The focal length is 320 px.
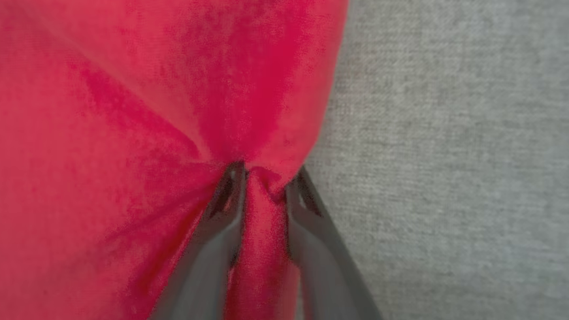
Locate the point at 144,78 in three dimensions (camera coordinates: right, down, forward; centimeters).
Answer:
(-4.4, -2.6, 9.8)

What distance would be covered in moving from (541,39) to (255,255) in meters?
0.100

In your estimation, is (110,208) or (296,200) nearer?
(296,200)

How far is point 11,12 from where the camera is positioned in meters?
0.101

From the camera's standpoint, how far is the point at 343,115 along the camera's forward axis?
0.314ft

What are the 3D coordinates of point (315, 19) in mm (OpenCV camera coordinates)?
(9, -39, 90)

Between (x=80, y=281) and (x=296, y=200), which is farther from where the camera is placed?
(x=80, y=281)

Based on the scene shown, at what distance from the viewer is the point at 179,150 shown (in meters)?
0.102

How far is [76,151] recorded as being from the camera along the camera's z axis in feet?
0.344

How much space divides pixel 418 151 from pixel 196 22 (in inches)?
2.98

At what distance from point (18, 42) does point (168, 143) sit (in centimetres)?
6.9

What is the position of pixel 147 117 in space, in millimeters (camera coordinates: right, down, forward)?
(-45, -14, 102)

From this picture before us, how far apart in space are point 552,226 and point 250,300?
0.086m

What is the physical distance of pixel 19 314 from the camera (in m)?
0.102

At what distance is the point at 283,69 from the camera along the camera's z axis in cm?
9.3

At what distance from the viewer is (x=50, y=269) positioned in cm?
10.6

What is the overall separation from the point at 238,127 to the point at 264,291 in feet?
0.161

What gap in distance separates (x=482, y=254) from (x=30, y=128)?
151 millimetres

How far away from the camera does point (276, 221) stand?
0.094m

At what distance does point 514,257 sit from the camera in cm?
9.6
